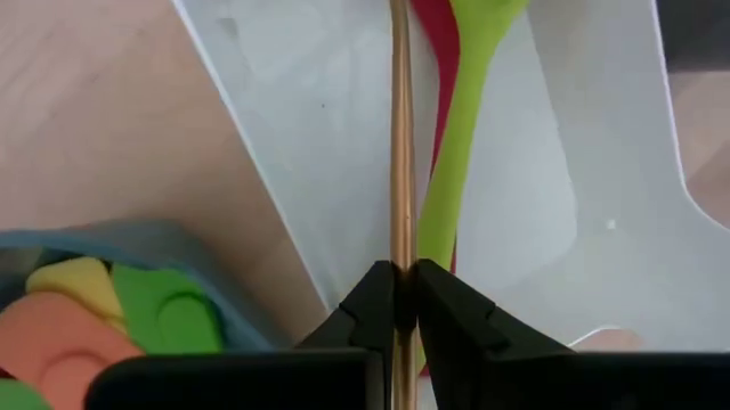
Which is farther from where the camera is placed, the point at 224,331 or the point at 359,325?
the point at 224,331

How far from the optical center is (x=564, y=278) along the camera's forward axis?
0.672ft

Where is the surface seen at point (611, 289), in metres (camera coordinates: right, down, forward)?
(0.141, 0.047, 0.212)

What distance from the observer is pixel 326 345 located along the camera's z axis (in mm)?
60

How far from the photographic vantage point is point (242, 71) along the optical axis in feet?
0.475

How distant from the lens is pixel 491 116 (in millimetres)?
174

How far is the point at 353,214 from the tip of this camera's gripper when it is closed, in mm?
64

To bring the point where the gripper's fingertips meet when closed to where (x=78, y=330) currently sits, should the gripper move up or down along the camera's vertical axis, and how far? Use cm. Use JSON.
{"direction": "down", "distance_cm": 2.4}

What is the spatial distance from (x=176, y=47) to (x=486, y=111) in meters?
0.133

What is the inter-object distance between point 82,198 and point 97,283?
36 mm

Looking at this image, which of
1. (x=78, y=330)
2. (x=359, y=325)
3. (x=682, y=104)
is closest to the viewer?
(x=359, y=325)

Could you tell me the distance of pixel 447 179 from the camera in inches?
5.37

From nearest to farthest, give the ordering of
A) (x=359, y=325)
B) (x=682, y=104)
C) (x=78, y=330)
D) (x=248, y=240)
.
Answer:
(x=359, y=325)
(x=78, y=330)
(x=248, y=240)
(x=682, y=104)

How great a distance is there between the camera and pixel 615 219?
20.1 centimetres

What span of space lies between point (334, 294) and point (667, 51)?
19.6cm

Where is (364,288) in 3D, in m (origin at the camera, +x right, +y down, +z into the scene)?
(-0.001, 0.018, 0.084)

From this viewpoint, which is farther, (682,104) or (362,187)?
(682,104)

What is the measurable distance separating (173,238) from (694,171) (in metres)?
0.277

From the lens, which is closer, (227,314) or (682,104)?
(227,314)

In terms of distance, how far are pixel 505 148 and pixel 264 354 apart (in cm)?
16.8

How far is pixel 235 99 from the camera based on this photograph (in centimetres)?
14.7

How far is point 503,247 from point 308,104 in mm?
120

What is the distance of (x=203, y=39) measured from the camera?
139 mm

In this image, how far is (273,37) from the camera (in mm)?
144

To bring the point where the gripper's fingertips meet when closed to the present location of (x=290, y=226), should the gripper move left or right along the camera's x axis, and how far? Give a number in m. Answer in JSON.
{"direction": "left", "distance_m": 0.045}

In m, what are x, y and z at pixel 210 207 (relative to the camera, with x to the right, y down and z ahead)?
(-0.066, 0.000, 0.155)

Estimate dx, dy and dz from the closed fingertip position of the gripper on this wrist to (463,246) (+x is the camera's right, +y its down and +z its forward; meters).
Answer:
(0.038, 0.000, 0.075)
